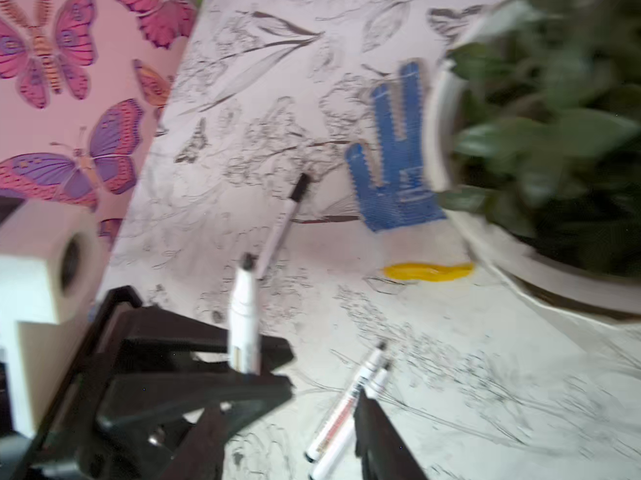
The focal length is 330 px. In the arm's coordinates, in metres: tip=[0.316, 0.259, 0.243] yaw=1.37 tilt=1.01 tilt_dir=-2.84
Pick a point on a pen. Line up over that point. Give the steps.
Pen: pixel (344, 437)
Where the gripper would land: (458, 385)
Offset right in the image ≈ -0.099 m
Offset up in the image ≈ -0.042 m
Image right, in the arm's axes = (cos(yaw), sin(yaw)) = (cos(1.37), sin(1.37)) = (0.199, 0.980)
Image up, in the arm's axes = (-sin(yaw), cos(yaw)) = (-0.980, 0.199)
Move = offset right × image right + offset up × image up = -0.099 × (0.199, 0.980) + (-0.042) × (-0.980, 0.199) = (0.021, -0.105) m
Target = tip + move = (0.316, 0.259) + (0.021, -0.105) = (0.337, 0.154) m
Distance to move = √(0.021² + (-0.105)²) = 0.107 m
Lined up already (within 0.02 m)? 0.107 ≥ 0.02, so no
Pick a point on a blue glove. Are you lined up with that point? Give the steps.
Blue glove: pixel (397, 204)
Where the gripper would land: (458, 385)
Offset right in the image ≈ -0.025 m
Offset up in the image ≈ 0.153 m
Image right, in the arm's axes = (cos(yaw), sin(yaw)) = (cos(1.37), sin(1.37)) = (0.199, 0.980)
Image up, in the arm's axes = (-sin(yaw), cos(yaw)) = (-0.980, 0.199)
Move = offset right × image right + offset up × image up = -0.025 × (0.199, 0.980) + 0.153 × (-0.980, 0.199) = (-0.155, 0.006) m
Target = tip + move = (0.316, 0.259) + (-0.155, 0.006) = (0.161, 0.265) m
Distance to move = √((-0.155)² + 0.006²) = 0.155 m
Lined up (within 0.02 m)? 0.155 ≥ 0.02, so no
